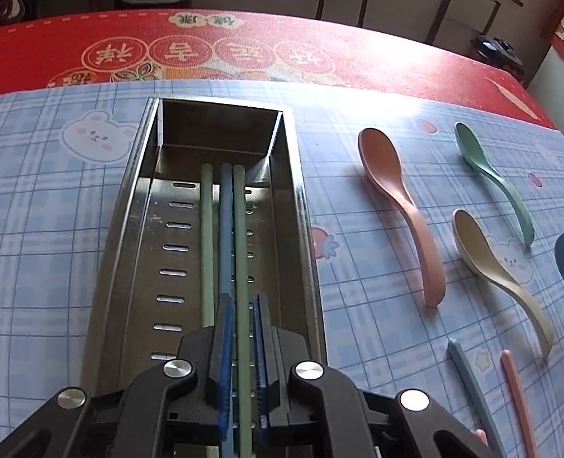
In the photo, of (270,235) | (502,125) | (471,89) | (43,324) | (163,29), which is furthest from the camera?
(471,89)

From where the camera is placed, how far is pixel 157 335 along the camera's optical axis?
158 millimetres

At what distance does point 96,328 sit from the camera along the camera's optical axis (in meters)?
0.117

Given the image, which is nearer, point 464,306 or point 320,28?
point 464,306

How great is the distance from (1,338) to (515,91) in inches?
33.62

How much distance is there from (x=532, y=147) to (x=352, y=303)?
442mm

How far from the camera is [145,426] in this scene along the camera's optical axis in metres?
0.056

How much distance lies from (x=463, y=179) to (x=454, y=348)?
0.182 metres

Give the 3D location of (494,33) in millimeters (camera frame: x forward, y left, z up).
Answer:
(1316, -1139, 975)

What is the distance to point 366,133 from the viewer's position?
26.5 centimetres

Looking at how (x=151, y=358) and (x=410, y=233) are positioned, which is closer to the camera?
(x=151, y=358)

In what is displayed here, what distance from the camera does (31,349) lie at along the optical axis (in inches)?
5.23

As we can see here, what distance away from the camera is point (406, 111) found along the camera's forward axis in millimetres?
351

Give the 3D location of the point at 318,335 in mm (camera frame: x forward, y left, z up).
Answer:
(139, -16, -44)

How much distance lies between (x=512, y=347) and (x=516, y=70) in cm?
135.4

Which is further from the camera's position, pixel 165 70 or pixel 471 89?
pixel 471 89

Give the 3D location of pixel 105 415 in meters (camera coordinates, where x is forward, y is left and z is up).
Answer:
(0.063, 0.039, -0.044)

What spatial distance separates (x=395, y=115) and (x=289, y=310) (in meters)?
0.260

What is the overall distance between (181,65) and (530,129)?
0.553m

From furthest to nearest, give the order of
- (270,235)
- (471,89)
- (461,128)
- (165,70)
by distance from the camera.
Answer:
1. (471,89)
2. (461,128)
3. (165,70)
4. (270,235)

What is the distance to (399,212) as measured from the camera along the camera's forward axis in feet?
0.829

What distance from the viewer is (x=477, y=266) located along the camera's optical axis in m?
0.227

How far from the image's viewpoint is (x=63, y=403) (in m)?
0.057
